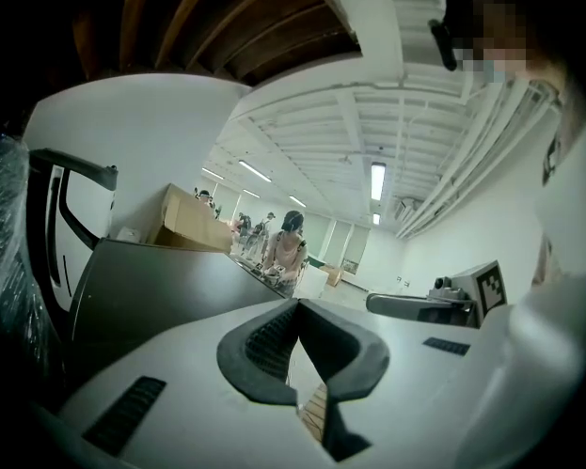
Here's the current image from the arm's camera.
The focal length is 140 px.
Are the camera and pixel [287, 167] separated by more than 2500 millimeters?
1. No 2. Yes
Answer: 2
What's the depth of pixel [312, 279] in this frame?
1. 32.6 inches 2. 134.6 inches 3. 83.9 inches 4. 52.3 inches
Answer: 2
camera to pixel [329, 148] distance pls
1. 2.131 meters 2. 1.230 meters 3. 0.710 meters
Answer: 1
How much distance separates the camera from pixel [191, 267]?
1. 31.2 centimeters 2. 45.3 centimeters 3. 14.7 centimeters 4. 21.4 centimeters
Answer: 2
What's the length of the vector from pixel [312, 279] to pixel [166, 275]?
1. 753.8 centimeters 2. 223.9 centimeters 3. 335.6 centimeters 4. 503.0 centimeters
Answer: 3
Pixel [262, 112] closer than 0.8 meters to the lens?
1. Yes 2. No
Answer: 2
